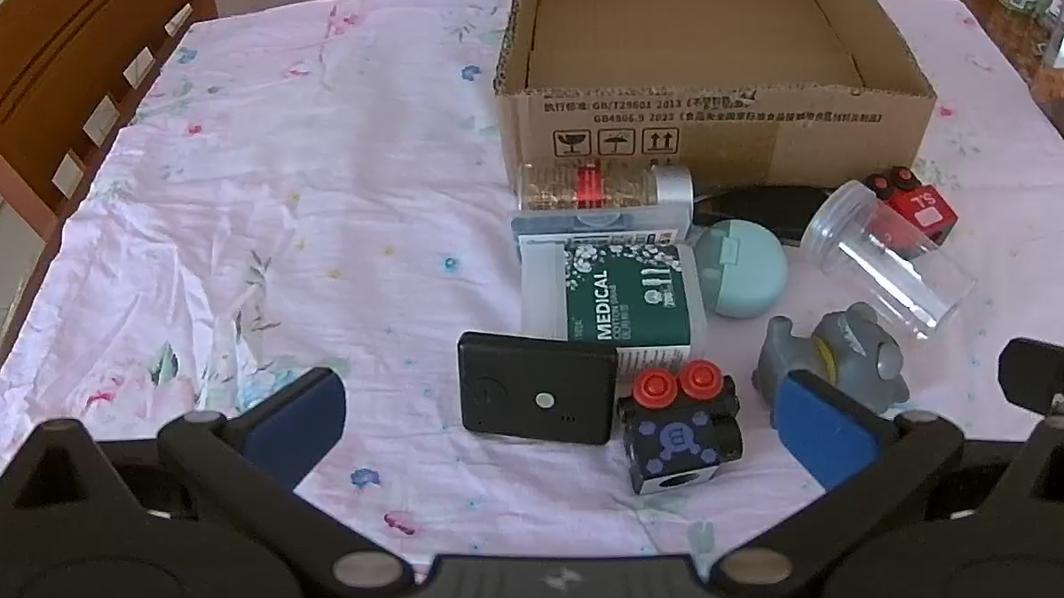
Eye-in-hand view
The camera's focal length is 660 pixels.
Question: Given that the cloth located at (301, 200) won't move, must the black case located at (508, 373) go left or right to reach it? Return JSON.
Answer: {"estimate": "left"}

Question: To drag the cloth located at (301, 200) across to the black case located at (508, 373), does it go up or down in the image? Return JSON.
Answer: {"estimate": "down"}

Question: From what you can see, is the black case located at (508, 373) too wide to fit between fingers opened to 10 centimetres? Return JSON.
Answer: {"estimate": false}

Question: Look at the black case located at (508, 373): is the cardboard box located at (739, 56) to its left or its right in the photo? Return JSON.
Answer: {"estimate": "right"}

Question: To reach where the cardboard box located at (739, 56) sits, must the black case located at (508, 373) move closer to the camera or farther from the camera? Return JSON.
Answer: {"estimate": "farther"}

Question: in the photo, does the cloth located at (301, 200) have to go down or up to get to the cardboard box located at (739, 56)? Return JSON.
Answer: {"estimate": "up"}

